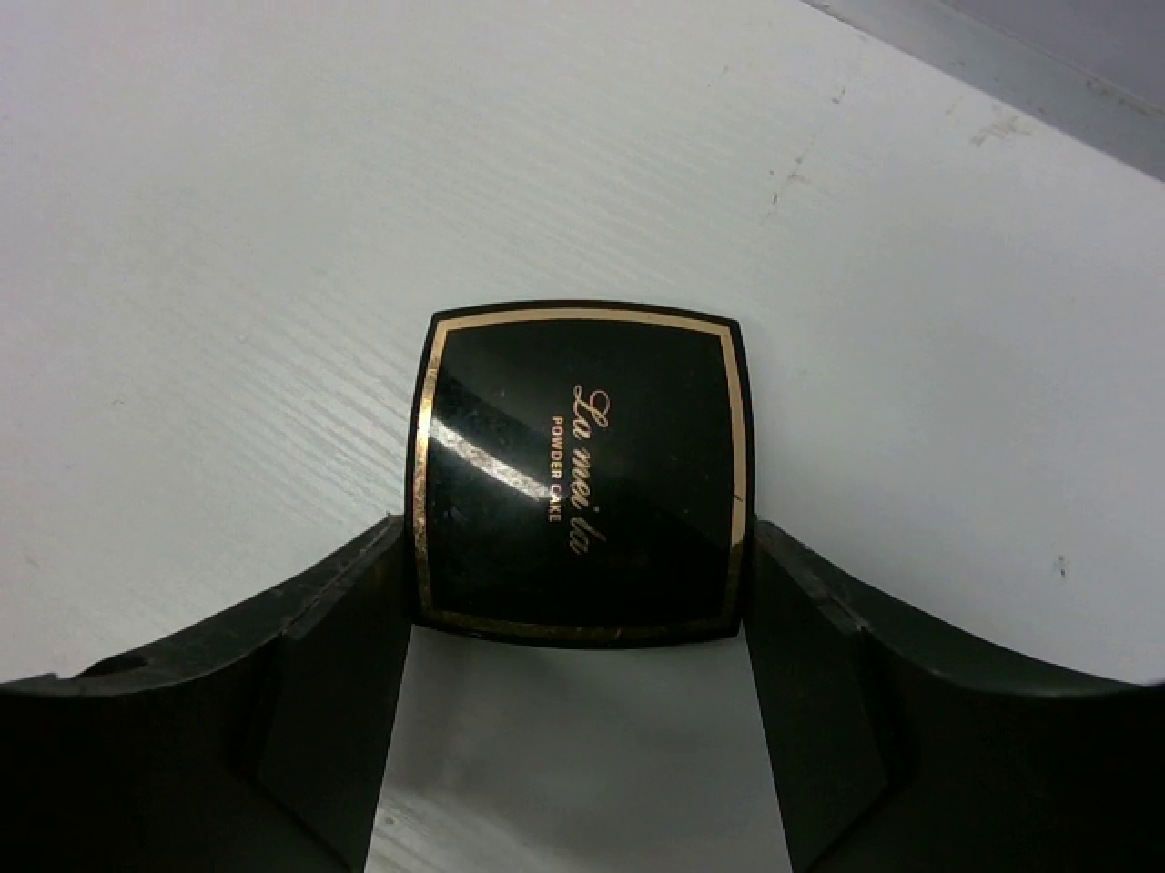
**Question:** How wide is the glossy black gold-edged square compact near (579, 441), for grasping purposes?
[1] 0.064 metres
[2] 0.226 metres
[3] 0.121 metres
**Answer:** 1

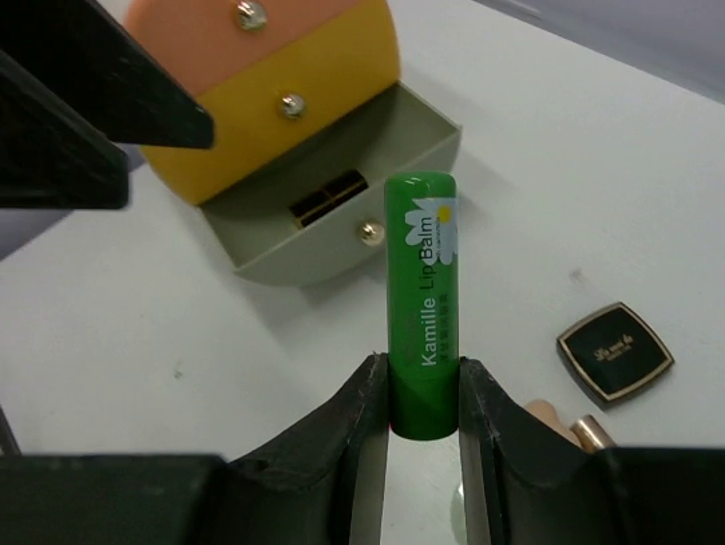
**Question:** How wide is the green tube, for grasping purposes?
[1] 0.036 metres
[2] 0.017 metres
[3] 0.162 metres
[4] 0.077 metres
**Answer:** 2

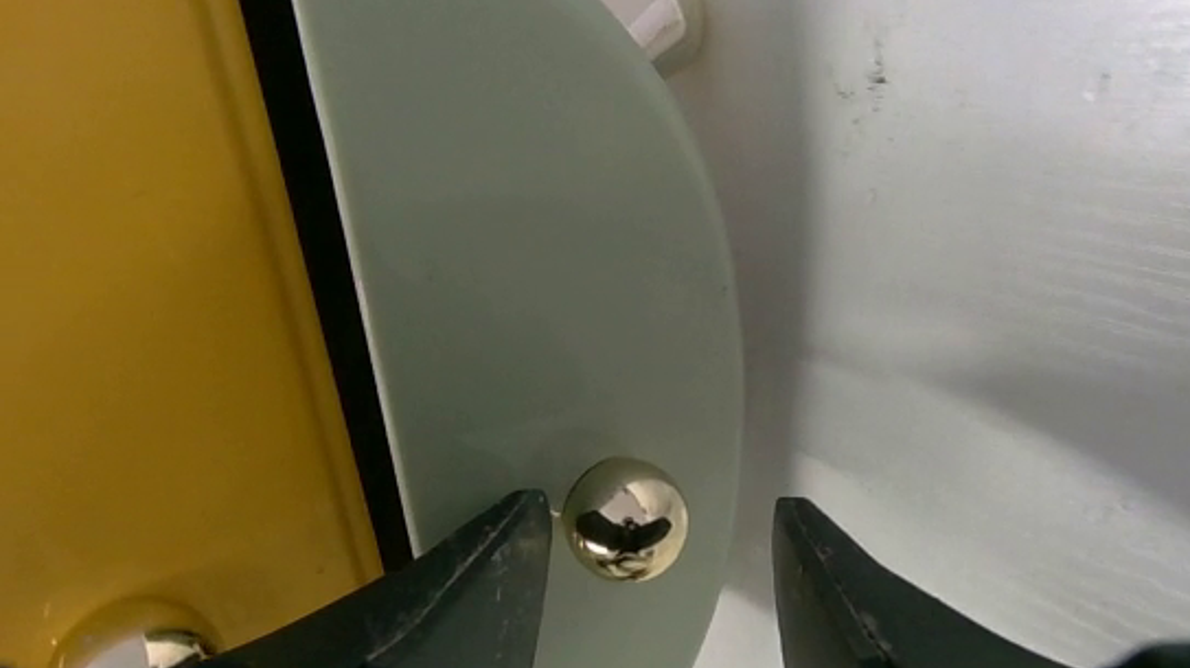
**Question:** How wide is the gold knob near (625, 509), for grasping purposes?
[1] 0.022 metres
[2] 0.039 metres
[3] 0.069 metres
[4] 0.121 metres
**Answer:** 1

